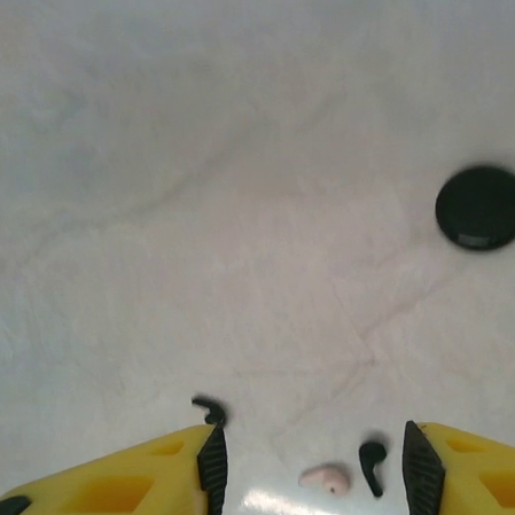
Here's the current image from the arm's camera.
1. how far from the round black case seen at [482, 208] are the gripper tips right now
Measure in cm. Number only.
18.7
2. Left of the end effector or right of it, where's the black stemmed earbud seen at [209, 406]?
left
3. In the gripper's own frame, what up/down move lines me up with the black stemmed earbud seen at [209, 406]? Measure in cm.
down: 14.9
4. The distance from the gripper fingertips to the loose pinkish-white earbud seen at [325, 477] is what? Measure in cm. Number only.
20.8
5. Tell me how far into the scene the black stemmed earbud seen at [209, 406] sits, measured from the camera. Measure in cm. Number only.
31.6
